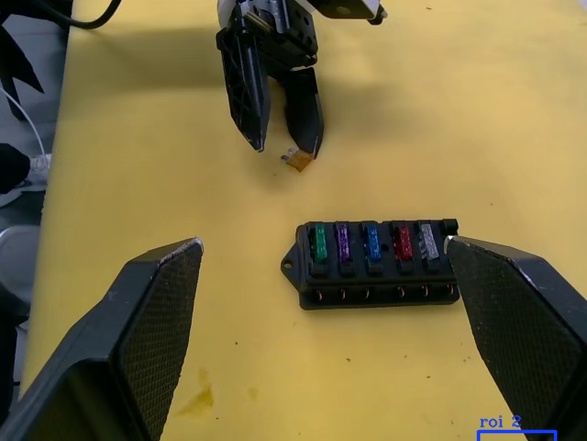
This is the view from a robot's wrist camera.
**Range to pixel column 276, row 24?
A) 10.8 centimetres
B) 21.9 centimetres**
B)

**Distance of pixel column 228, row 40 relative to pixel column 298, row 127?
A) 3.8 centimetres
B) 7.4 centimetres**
B)

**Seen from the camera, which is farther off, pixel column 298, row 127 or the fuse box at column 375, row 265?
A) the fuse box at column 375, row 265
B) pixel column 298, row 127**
B)

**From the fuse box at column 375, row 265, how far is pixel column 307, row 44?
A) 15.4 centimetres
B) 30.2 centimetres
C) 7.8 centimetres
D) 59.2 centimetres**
A)

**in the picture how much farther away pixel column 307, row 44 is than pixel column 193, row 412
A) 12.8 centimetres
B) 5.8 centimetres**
B)

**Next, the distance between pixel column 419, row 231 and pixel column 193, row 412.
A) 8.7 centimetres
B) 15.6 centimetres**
B)

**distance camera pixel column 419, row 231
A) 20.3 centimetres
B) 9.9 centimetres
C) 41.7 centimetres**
A)

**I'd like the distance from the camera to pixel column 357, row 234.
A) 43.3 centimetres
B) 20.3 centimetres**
B)

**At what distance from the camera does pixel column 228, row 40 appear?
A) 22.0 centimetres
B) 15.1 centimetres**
A)

